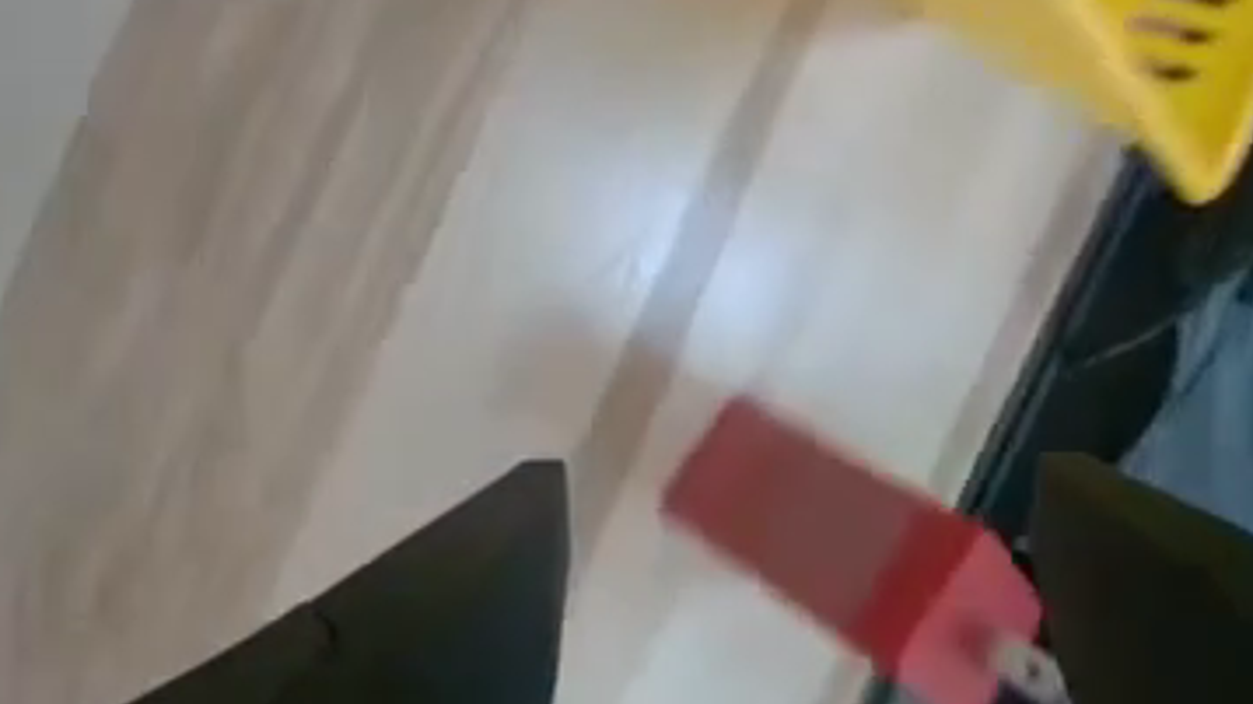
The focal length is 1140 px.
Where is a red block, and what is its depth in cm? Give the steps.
Pixel: (901, 576)
Edge pixels: (707, 436), (990, 642)
Apparent size = √((990 − 707)² + (642 − 436)²) = 350 px
Real size ≈ 6.1 cm
Depth = focal length × real size ÷ apparent size = 1140 × 6.1 ÷ 350 = 19.9 cm
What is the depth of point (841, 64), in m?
0.202
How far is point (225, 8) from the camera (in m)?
0.123
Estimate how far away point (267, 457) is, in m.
0.147
